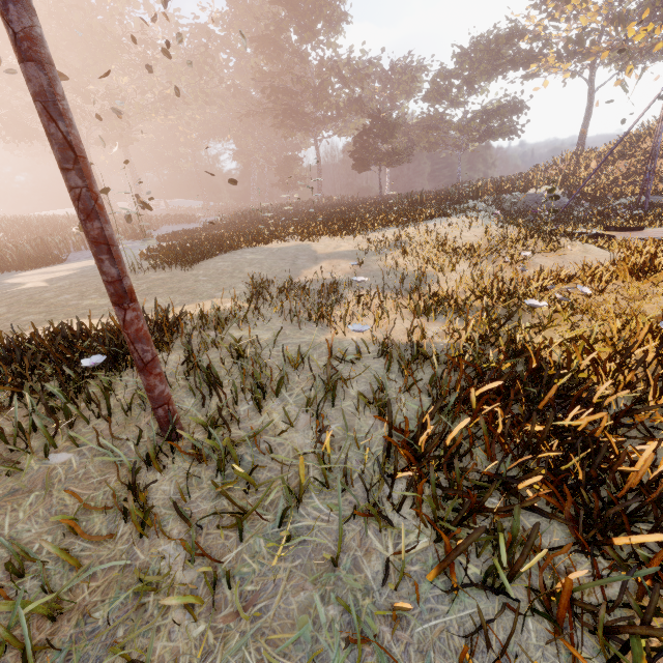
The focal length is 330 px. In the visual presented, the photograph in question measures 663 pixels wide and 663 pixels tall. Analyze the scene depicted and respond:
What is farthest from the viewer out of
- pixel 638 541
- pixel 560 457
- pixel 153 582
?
pixel 560 457

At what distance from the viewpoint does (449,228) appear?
11.9m

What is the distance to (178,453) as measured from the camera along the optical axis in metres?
2.54

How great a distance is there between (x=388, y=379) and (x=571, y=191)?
26.4m

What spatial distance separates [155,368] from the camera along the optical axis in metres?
2.46

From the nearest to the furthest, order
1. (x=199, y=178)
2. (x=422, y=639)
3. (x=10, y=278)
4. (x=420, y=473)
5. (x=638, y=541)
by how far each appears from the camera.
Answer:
(x=422, y=639)
(x=638, y=541)
(x=420, y=473)
(x=10, y=278)
(x=199, y=178)

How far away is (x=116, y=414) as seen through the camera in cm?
299

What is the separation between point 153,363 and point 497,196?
22.8 meters

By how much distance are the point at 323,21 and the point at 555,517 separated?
190 ft

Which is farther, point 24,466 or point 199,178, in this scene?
point 199,178

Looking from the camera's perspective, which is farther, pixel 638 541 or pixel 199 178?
pixel 199 178

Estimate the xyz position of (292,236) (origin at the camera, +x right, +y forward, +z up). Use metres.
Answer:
(-1.69, 14.39, 4.11)

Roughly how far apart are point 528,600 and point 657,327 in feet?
15.2

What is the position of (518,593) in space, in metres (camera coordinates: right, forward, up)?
(0.92, 1.63, -1.29)

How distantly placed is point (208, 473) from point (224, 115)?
73.0 metres

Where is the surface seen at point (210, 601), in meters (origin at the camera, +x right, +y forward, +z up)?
(-0.60, 1.66, -1.35)

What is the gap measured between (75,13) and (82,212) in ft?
167

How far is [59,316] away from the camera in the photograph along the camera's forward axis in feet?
22.0

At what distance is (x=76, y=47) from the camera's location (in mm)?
33938

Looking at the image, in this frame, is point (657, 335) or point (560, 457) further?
point (657, 335)

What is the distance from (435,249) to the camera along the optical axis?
30.1 feet

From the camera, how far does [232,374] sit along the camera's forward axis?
3.34 m

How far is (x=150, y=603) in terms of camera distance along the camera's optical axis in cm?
167
